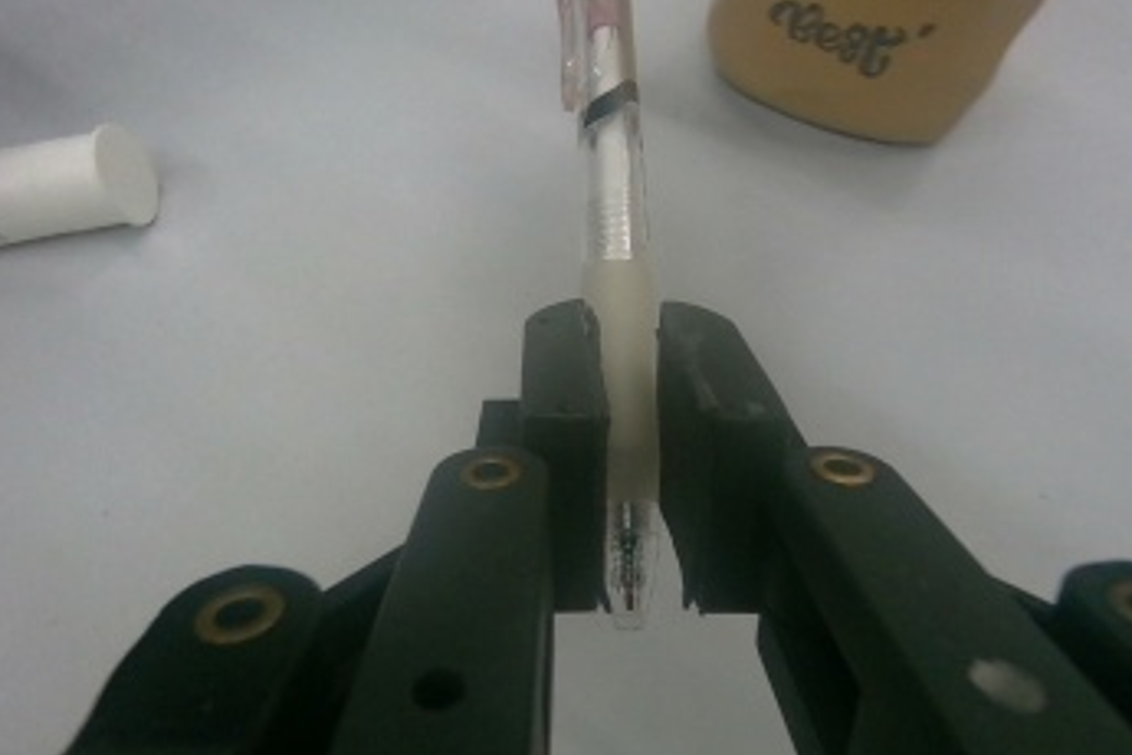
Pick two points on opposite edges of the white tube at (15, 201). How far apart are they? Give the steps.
Physical size: about 2.4 cm
Opposite edges: (6, 148), (22, 242)
Size in pixels = sqrt((22 - 6)^2 + (242 - 148)^2) = 95 px
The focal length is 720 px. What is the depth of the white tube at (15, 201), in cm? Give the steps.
Depth = focal length * physical size / size in pixels = 720 * 2.4 / 95 = 18.2 cm
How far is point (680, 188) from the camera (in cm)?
19.7
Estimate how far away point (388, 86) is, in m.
0.223
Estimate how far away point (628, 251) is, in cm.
12.1
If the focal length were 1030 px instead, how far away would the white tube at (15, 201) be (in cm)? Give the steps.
Depth = focal length * physical size / size in pixels = 1030 * 2.4 / 95 = 26.0 cm
